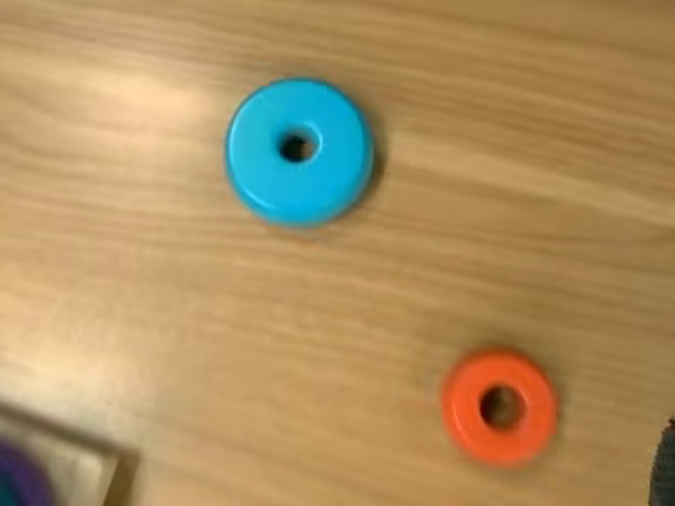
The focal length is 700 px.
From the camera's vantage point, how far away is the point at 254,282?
29.2 centimetres

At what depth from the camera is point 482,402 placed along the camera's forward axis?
272 millimetres

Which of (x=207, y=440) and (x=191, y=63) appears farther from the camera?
(x=191, y=63)

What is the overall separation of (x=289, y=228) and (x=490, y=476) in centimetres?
12.7

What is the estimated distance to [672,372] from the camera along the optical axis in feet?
0.927

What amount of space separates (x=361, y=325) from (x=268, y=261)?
0.047 meters

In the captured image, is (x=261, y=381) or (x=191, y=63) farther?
(x=191, y=63)

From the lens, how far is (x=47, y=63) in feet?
1.018

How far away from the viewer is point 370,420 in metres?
0.283

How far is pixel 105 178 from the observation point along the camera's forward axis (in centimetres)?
30.1

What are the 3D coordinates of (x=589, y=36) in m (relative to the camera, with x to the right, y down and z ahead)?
(0.112, -0.096, 0.305)

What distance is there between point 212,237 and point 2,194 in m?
0.097

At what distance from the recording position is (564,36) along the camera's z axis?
30.6 centimetres

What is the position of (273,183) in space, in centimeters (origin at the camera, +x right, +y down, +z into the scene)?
(-2.6, -2.8, 27.9)

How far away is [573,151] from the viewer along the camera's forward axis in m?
0.298

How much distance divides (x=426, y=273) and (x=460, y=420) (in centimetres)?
6.1

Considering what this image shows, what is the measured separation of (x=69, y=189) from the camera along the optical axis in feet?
0.987

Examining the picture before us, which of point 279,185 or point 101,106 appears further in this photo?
point 101,106

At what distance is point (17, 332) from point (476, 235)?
0.197 meters

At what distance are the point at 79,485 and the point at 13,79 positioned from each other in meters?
0.181

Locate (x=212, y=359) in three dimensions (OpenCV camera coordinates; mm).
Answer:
(-51, 43, 288)
